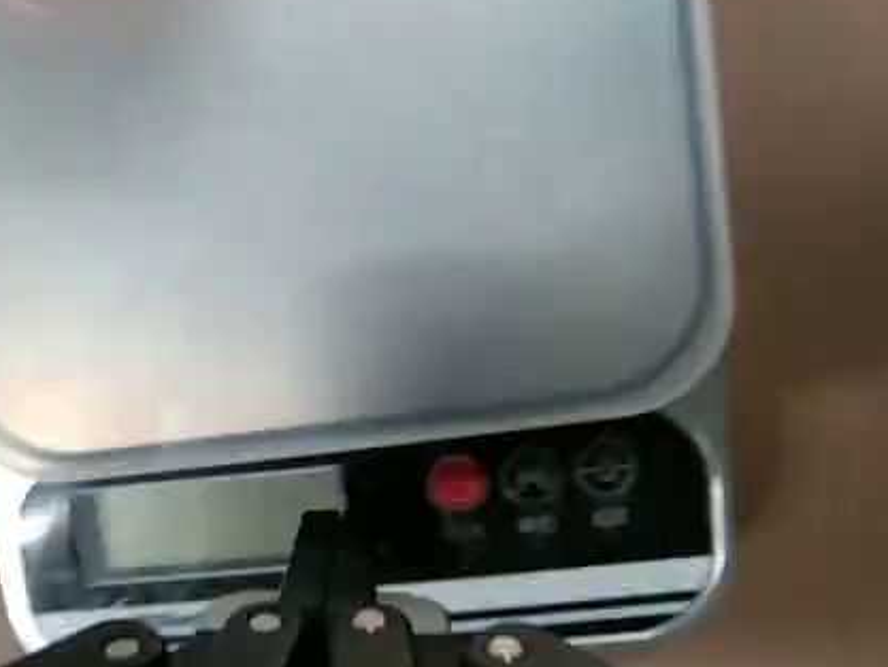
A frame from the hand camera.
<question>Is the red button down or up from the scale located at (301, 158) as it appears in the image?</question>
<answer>down</answer>
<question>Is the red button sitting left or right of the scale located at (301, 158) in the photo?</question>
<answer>right</answer>
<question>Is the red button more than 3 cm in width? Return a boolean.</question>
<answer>false</answer>
